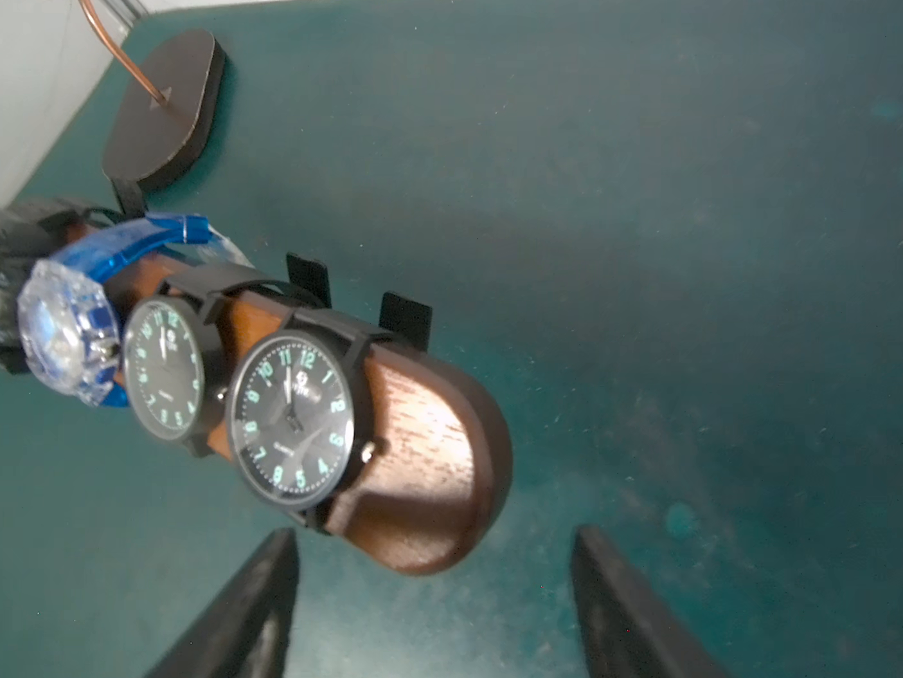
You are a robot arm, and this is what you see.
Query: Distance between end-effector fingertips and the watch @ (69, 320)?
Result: 130 mm
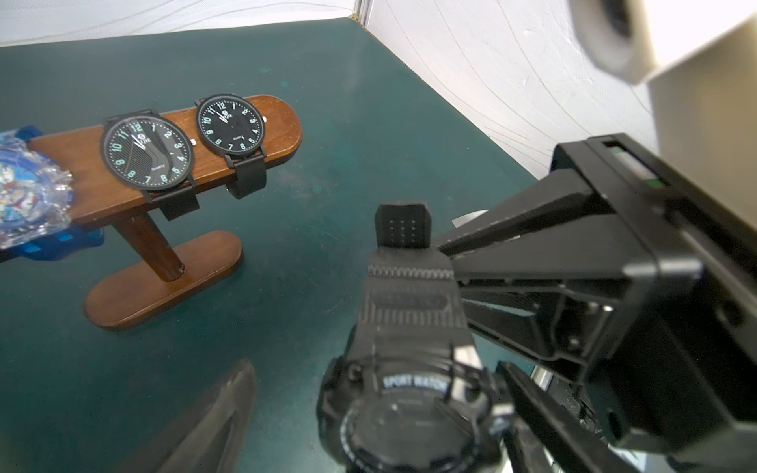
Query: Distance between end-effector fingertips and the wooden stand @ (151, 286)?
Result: 243 mm
